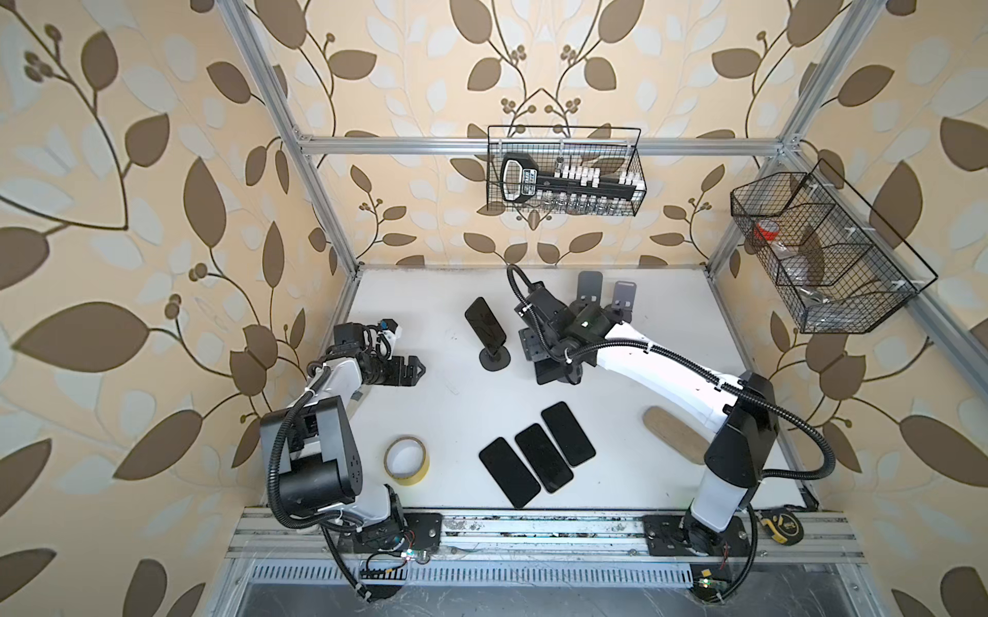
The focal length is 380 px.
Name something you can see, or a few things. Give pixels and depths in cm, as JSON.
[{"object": "red cap plastic bottle", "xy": [766, 230], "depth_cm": 89.1}, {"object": "yellow black tape measure", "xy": [787, 528], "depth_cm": 73.6}, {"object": "yellow tape roll", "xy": [408, 481], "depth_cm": 83.0}, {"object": "black handled tool in basket", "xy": [522, 179], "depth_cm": 85.6}, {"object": "back wire basket", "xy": [594, 170], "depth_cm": 82.5}, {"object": "side wire basket", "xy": [839, 269], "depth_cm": 74.3}]
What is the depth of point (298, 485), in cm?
44.4
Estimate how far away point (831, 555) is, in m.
0.742
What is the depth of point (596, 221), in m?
1.132
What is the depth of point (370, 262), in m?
1.264
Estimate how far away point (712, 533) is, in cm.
63.8
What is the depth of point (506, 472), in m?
0.833
